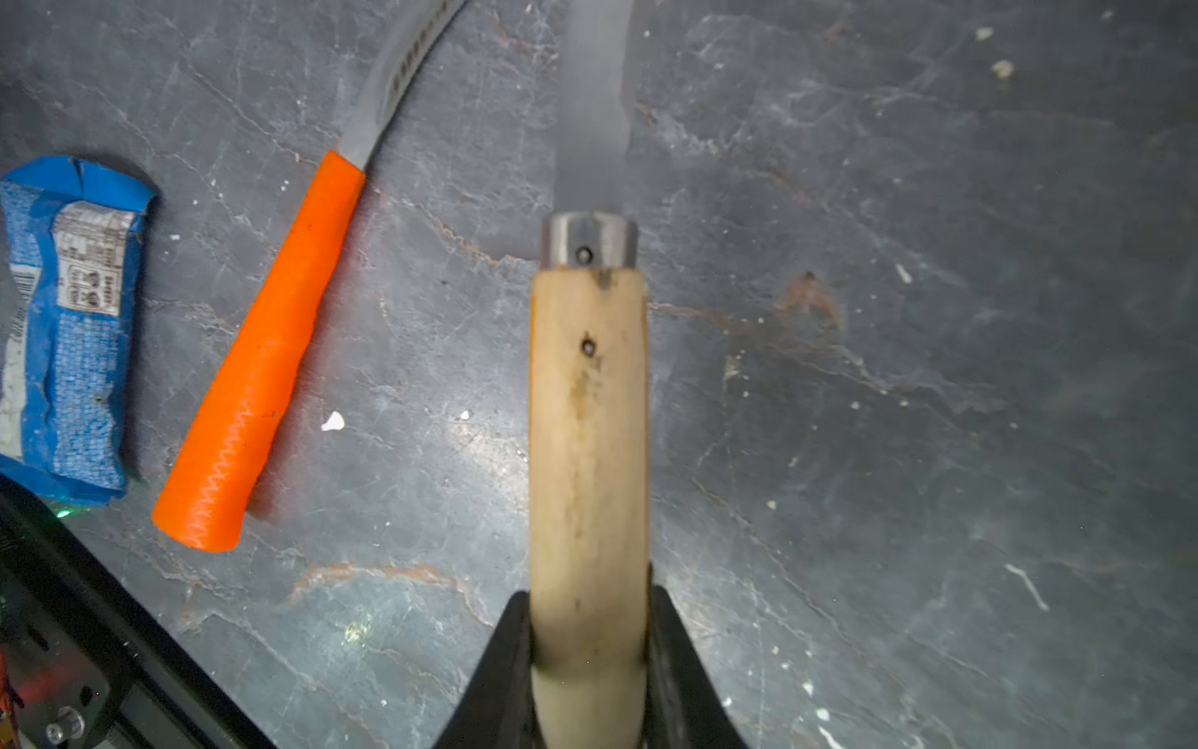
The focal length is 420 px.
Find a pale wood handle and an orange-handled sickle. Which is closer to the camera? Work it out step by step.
Pale wood handle: at (588, 378), depth ≈ 6.6 cm
Orange-handled sickle: at (226, 445), depth ≈ 15.0 cm
Comparison: 6.6 < 15.0
Closer: pale wood handle
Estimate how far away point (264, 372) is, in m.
0.148
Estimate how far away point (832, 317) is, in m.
0.124
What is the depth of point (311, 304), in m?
0.149
